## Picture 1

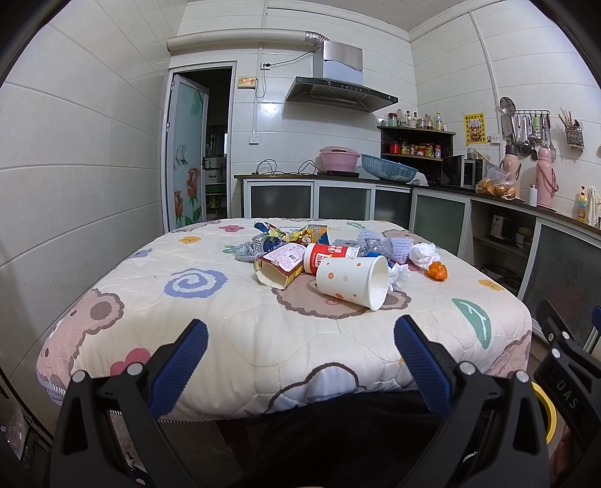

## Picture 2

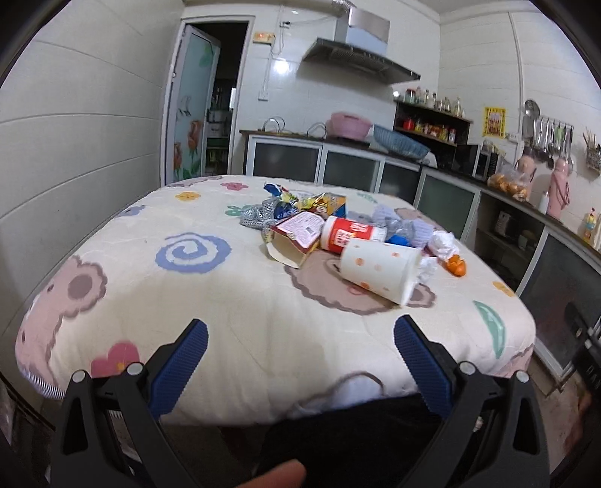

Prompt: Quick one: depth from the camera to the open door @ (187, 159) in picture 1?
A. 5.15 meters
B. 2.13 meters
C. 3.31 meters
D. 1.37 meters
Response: B.

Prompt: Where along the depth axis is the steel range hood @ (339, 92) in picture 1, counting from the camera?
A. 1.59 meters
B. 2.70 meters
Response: A.

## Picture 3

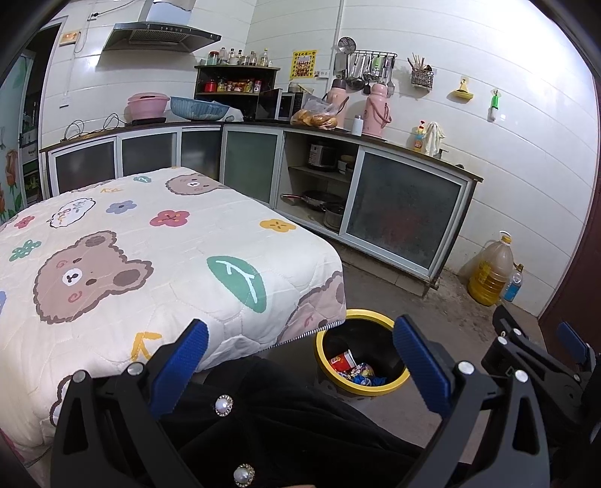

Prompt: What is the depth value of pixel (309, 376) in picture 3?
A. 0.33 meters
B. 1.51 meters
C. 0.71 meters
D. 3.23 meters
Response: C.

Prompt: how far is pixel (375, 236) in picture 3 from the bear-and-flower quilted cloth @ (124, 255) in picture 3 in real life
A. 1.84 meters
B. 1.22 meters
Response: B.

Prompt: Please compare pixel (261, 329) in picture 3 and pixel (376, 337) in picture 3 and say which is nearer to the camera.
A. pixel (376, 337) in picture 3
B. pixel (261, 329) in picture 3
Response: B.

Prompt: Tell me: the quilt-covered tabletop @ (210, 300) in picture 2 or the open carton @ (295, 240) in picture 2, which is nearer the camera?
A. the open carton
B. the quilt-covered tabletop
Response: B.

